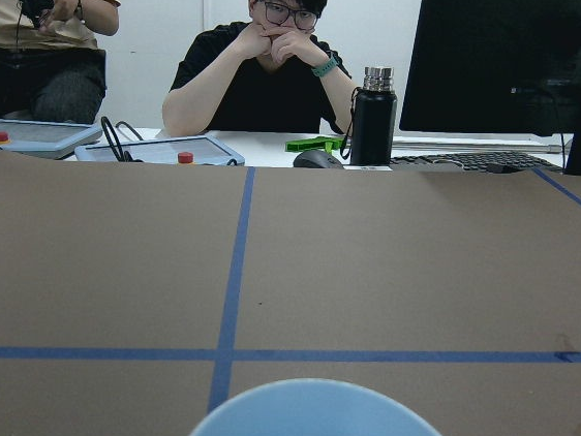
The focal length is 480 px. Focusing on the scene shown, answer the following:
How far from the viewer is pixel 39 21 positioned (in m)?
1.30

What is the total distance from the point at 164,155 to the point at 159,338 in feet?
2.31

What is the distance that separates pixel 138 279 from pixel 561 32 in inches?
28.71

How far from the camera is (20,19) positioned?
4.805ft

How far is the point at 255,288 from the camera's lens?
14.31 inches

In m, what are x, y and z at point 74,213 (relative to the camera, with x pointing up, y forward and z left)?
(0.005, 0.483, 0.219)

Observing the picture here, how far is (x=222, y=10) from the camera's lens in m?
2.24

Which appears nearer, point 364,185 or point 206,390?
point 206,390

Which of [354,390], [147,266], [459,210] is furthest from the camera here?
[459,210]

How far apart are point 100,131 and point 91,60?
62.2 cm

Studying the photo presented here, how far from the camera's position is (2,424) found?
0.23 metres

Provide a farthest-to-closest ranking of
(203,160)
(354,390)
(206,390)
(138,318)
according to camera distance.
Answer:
(203,160)
(138,318)
(206,390)
(354,390)

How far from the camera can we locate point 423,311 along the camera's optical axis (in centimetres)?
34.4

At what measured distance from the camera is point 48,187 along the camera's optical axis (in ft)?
1.80

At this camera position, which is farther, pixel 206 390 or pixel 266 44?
pixel 266 44

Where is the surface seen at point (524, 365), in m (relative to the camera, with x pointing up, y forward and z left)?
(-0.090, 0.294, -0.144)

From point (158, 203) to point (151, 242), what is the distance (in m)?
0.10

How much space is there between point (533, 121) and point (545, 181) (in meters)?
0.20

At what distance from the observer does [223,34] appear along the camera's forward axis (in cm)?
126.8

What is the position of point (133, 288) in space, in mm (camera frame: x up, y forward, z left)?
(-53, 356, 117)

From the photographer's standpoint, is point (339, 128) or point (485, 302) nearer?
point (485, 302)

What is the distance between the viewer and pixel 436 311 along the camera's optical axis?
1.132ft

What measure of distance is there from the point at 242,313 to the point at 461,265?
0.20 meters
